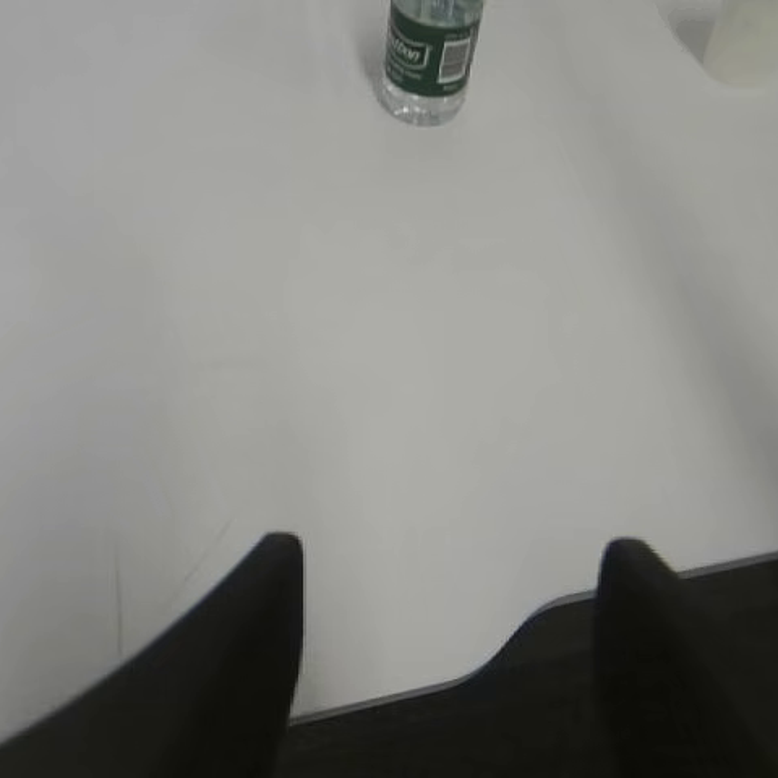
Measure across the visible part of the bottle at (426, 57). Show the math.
Real size ≈ 5.4 cm
Opposite edges: (383, 49), (471, 67)
Size in pixels = √((471 - 383)² + (67 - 49)²) = 90 px
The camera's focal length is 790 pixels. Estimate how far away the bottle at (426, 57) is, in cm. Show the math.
Distance = focal length · real size / size in pixels = 790 · 5.4 / 90 = 47.4 cm
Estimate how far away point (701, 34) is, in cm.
64.1
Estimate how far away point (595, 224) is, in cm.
49.6
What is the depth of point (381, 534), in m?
0.359
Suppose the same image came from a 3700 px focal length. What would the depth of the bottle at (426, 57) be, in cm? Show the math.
Distance = focal length · real size / size in pixels = 3700 · 5.4 / 90 = 222.0 cm
